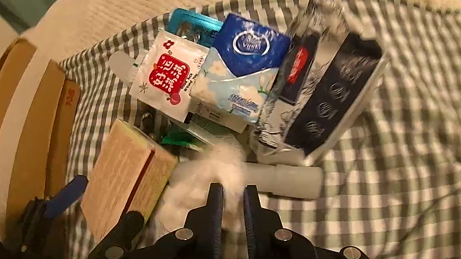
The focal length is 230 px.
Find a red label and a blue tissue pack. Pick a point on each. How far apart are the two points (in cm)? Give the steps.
Red label: pixel (168, 74), depth ≈ 17.1 cm
Blue tissue pack: pixel (237, 74), depth ≈ 15.3 cm
Gap in the image plane ≈ 5.4 cm
Depth gap = 17.1 - 15.3 = 1.8 cm
Distance = sqrt(gap in the image plane^2 + depth gap^2) = sqrt(5.4^2 + 1.8^2) = 5.7 cm
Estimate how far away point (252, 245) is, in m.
0.079
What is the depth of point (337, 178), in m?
0.157
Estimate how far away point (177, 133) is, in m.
0.197
